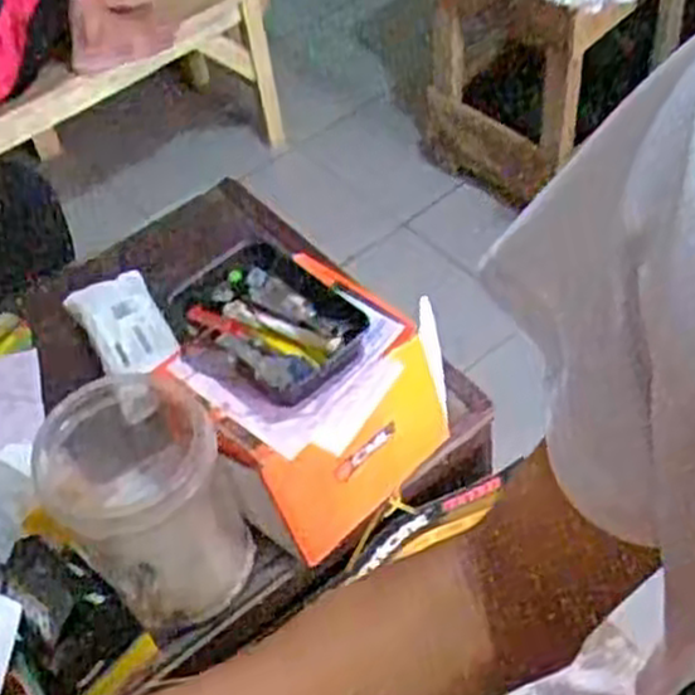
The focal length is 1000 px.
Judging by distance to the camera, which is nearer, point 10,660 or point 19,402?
point 10,660

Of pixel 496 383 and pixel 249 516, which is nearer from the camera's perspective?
pixel 249 516

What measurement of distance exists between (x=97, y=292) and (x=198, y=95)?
1302 mm

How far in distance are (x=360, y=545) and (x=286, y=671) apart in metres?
0.53

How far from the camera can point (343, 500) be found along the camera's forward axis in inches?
36.29

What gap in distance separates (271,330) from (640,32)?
1.28 metres

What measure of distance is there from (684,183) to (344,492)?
2.174 feet

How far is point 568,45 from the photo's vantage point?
1.95m

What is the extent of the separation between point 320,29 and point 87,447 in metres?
1.56

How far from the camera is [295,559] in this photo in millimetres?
931

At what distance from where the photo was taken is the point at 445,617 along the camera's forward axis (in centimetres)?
46.8

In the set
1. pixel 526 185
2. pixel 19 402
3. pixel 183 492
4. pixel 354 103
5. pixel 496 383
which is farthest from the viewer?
pixel 354 103

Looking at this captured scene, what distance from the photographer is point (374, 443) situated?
91.9 centimetres

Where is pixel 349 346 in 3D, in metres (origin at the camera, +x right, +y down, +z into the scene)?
(0.002, 0.000, 0.891)

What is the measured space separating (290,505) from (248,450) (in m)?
0.07

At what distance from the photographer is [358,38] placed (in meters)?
2.35

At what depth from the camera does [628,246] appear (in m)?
0.32

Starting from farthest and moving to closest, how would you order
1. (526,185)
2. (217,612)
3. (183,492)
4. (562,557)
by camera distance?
(526,185), (217,612), (183,492), (562,557)

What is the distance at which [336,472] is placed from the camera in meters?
0.90

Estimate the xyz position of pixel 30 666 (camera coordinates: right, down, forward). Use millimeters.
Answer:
(-250, 252, 799)

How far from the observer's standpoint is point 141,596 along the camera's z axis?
0.85 meters

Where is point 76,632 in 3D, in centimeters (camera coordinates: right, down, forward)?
(-21.6, 22.8, 80.6)

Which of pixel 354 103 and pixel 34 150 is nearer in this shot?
pixel 34 150
